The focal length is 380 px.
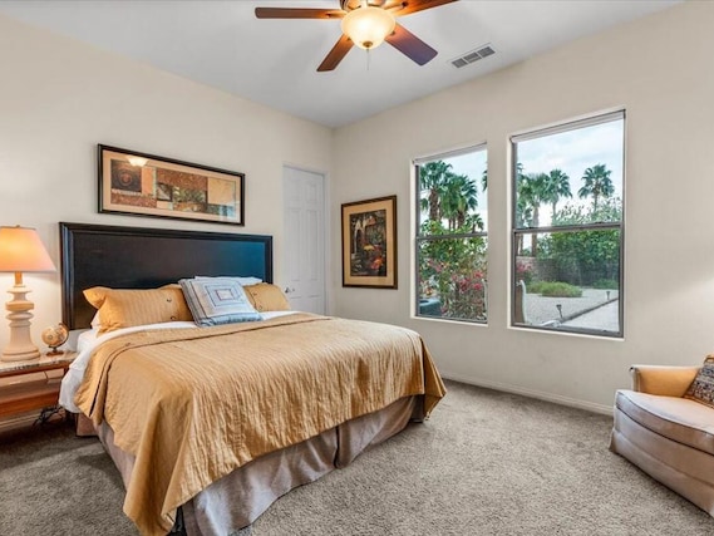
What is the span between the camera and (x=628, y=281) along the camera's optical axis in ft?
9.43

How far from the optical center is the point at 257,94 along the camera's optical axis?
393cm

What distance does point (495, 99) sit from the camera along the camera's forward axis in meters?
3.54

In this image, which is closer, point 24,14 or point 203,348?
point 203,348

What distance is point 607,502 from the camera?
189 centimetres

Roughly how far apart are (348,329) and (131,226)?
2118 millimetres

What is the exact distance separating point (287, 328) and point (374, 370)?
0.72 m

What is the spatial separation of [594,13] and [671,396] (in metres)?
2.59

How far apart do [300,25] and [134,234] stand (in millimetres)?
2141

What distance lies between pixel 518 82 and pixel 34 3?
369 centimetres

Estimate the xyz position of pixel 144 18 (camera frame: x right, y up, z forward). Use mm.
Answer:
(-1514, 1780, 2706)

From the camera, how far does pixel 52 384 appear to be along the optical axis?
2537 millimetres

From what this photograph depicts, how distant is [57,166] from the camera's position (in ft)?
9.48

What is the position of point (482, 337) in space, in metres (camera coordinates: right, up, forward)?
(1.20, -0.66, 3.68)

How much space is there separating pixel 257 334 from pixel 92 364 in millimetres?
966

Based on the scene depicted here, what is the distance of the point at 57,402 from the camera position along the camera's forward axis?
2.44 m

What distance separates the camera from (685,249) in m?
2.64

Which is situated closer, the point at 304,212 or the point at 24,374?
the point at 24,374

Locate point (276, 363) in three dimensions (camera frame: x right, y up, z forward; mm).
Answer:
(-404, -479, 1914)

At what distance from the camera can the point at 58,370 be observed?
9.33 feet

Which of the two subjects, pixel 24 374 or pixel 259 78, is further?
pixel 259 78

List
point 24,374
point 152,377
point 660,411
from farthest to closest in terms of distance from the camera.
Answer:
point 24,374 > point 660,411 > point 152,377

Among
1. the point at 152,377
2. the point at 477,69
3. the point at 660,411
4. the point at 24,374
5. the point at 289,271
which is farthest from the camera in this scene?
the point at 289,271
